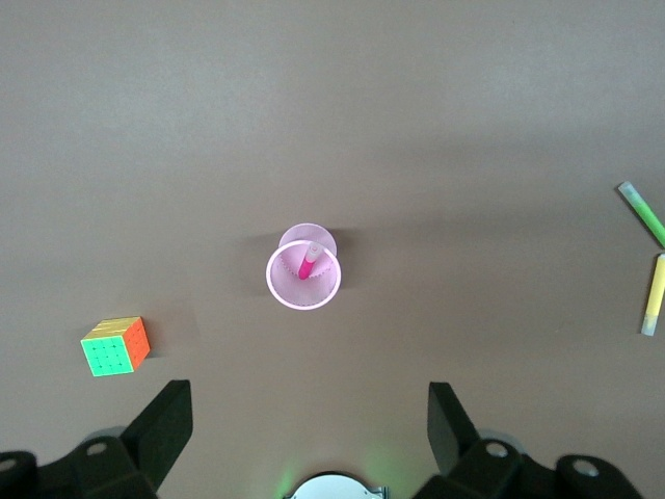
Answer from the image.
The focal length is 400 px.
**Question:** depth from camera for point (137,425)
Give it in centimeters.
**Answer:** Around 11.7 centimeters.

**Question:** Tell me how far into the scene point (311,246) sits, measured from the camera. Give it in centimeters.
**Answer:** Estimated at 46.3 centimeters.

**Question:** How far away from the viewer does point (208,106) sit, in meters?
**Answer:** Roughly 0.515 meters.

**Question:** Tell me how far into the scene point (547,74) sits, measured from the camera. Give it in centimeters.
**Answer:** Close to 51.0 centimeters.

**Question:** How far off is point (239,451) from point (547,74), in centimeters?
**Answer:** It's about 74.1 centimeters.

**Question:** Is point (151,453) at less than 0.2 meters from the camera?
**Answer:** Yes

